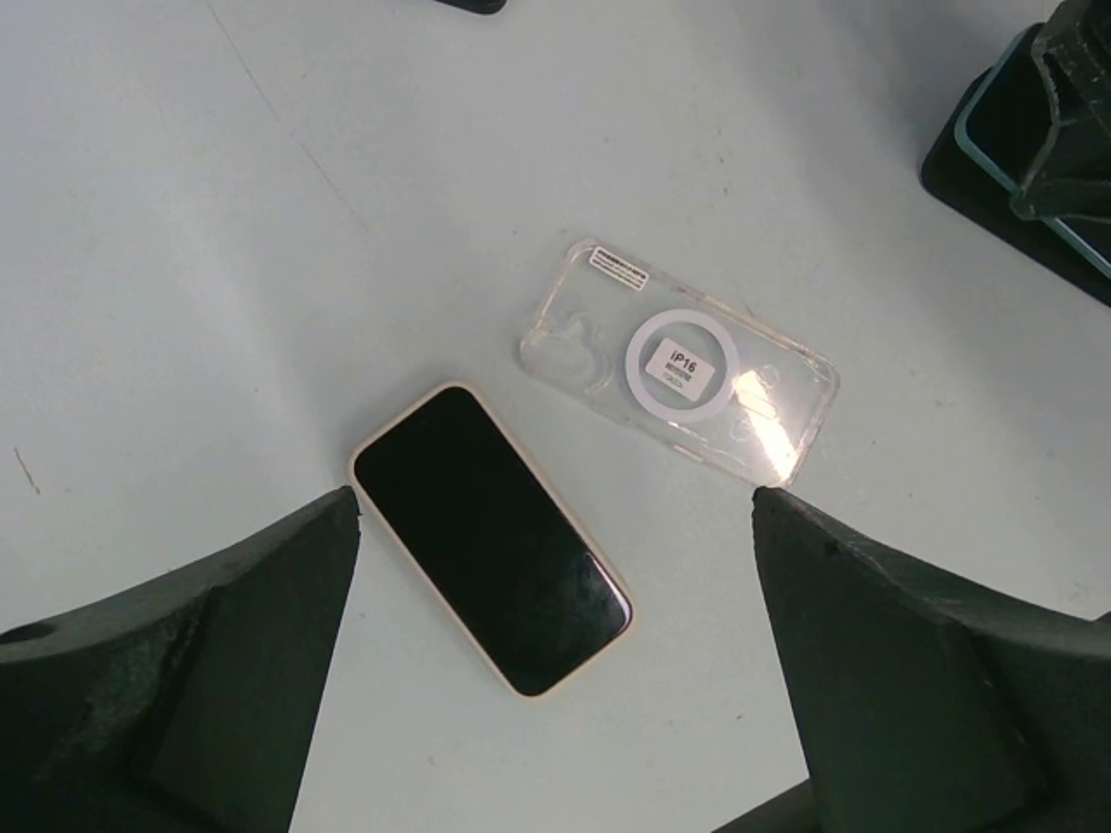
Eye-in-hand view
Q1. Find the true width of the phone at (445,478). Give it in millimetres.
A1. Approximately 72 millimetres.

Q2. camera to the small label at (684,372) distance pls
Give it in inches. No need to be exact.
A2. The depth is 13 inches.

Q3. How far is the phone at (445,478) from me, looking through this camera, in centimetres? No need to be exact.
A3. Roughly 33 centimetres.

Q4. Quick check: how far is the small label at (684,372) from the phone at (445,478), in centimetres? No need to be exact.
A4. 13 centimetres or so.

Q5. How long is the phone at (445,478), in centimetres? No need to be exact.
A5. 15 centimetres.

